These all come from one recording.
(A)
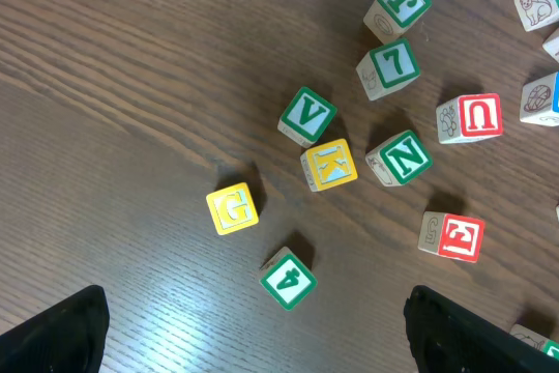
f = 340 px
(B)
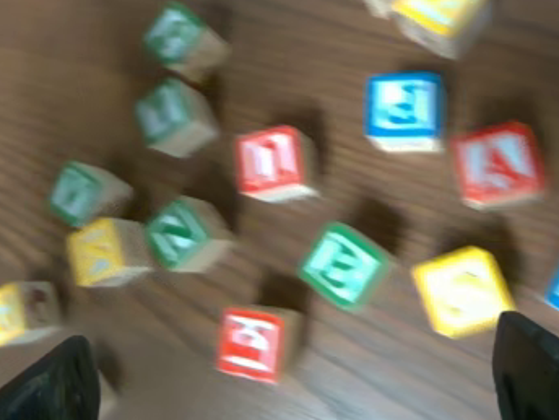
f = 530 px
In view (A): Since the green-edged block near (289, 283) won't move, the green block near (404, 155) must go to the left in the image to meet it.
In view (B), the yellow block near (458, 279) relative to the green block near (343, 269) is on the right.
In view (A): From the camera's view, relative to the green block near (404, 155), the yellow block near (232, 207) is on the left.
